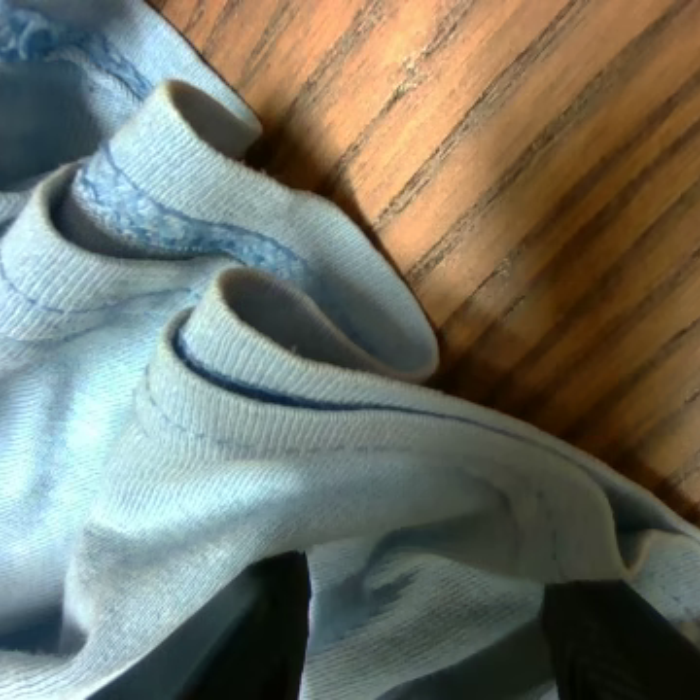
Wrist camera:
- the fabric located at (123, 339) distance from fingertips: 5.6 centimetres
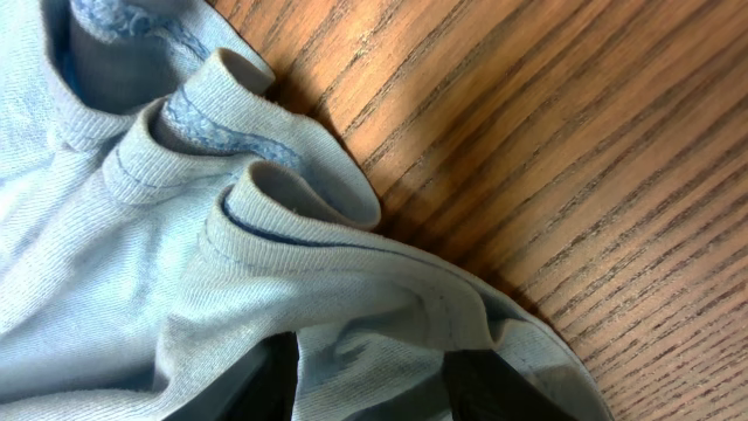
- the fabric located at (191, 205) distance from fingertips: 5.6 centimetres
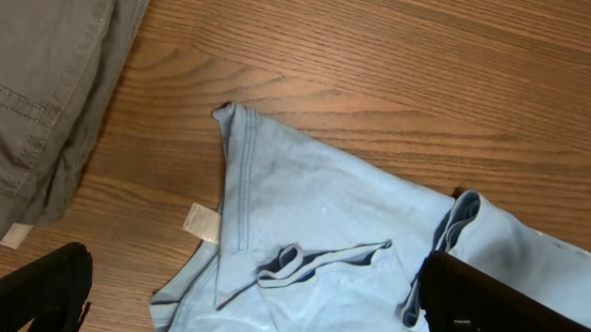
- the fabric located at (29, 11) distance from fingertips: 19.6 centimetres
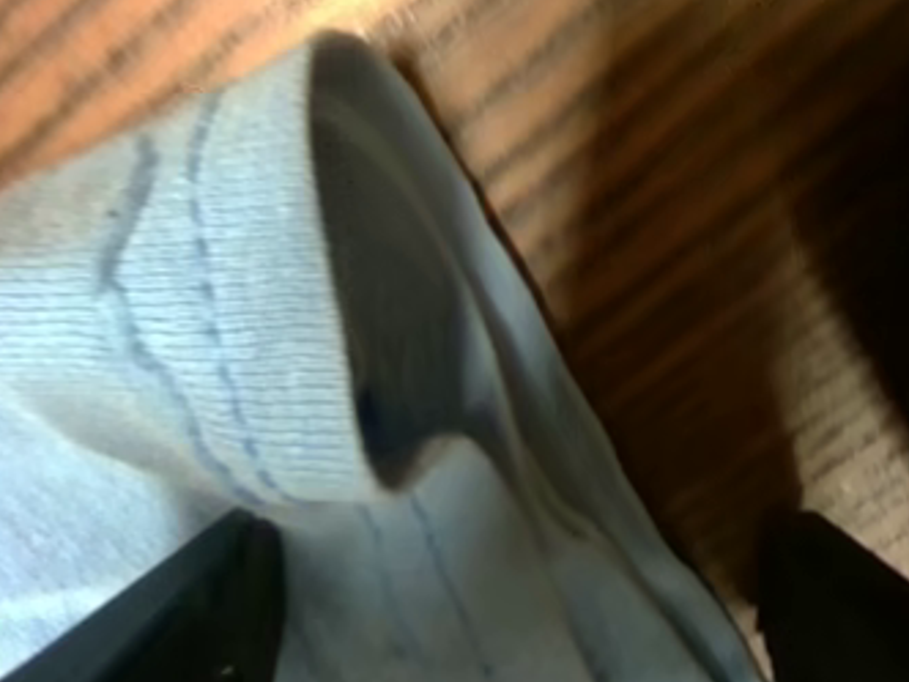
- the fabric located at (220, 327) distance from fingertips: 4.4 centimetres
